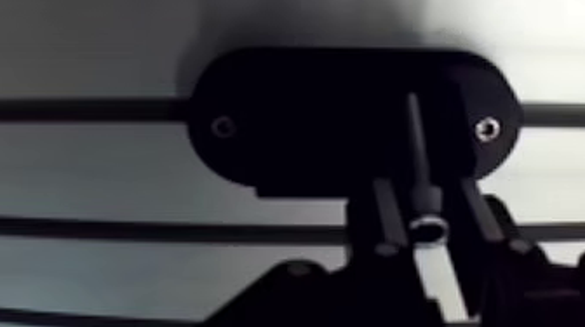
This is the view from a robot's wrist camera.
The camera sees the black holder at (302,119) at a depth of 20.1 cm.
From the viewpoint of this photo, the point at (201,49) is 20.2 cm away.
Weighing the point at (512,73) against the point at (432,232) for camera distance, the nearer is the point at (432,232).
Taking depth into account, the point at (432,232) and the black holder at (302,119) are 5.5 cm apart.
